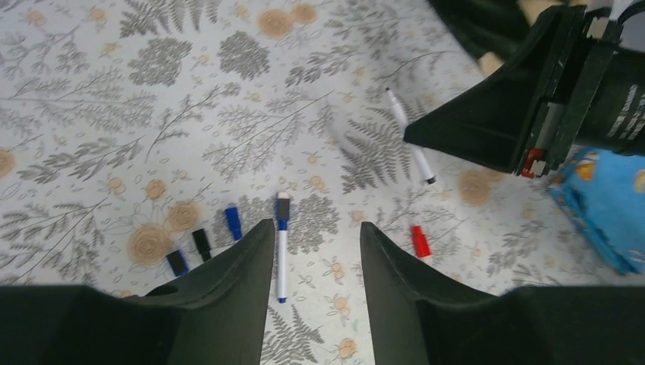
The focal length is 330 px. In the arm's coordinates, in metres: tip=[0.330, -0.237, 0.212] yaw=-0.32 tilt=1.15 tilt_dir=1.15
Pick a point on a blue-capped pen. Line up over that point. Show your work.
Blue-capped pen: pixel (282, 251)
Spot straight below the gripper: (280, 254)
Gap right in the picture ≈ 0.002 m
Gap up in the picture ≈ 0.003 m
Picture right, in the arm's axes = (cos(yaw), sin(yaw)) = (cos(-0.32), sin(-0.32)) = (0.949, -0.315)
Picture up, in the arm's axes = (-sin(yaw), cos(yaw)) = (0.315, 0.949)
Move = gap right · picture right + gap up · picture up = 0.002 · (0.949, -0.315) + 0.003 · (0.315, 0.949) = (0.003, 0.002) m
Target = tip + move = (0.330, -0.237) + (0.003, 0.002) = (0.333, -0.235) m
Distance to move = √(0.003² + 0.002²) = 0.004 m
Lined up to begin with (within 0.02 m)? 0.004 < 0.02, so yes
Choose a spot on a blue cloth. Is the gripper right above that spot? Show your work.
Blue cloth: pixel (608, 198)
Spot straight below the gripper: (280, 254)
Gap right in the picture ≈ 0.412 m
Gap up in the picture ≈ 0.074 m
Picture right, in the arm's axes = (cos(yaw), sin(yaw)) = (cos(-0.32), sin(-0.32)) = (0.949, -0.315)
Picture up, in the arm's axes = (-sin(yaw), cos(yaw)) = (0.315, 0.949)
Move = gap right · picture right + gap up · picture up = 0.412 · (0.949, -0.315) + 0.074 · (0.315, 0.949) = (0.414, -0.060) m
Target = tip + move = (0.330, -0.237) + (0.414, -0.060) = (0.744, -0.297) m
Distance to move = √(0.414² + (-0.060)²) = 0.418 m
Lined up (within 0.02 m)? 0.418 ≥ 0.02, so no
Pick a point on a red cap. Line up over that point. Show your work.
Red cap: pixel (419, 241)
Spot straight below the gripper: (280, 254)
Gap right in the picture ≈ 0.151 m
Gap up in the picture ≈ 0.015 m
Picture right, in the arm's axes = (cos(yaw), sin(yaw)) = (cos(-0.32), sin(-0.32)) = (0.949, -0.315)
Picture up, in the arm's axes = (-sin(yaw), cos(yaw)) = (0.315, 0.949)
Move = gap right · picture right + gap up · picture up = 0.151 · (0.949, -0.315) + 0.015 · (0.315, 0.949) = (0.148, -0.033) m
Target = tip + move = (0.330, -0.237) + (0.148, -0.033) = (0.478, -0.270) m
Distance to move = √(0.148² + (-0.033)²) = 0.152 m
Lined up to begin with (within 0.02 m)? 0.152 ≥ 0.02, so no
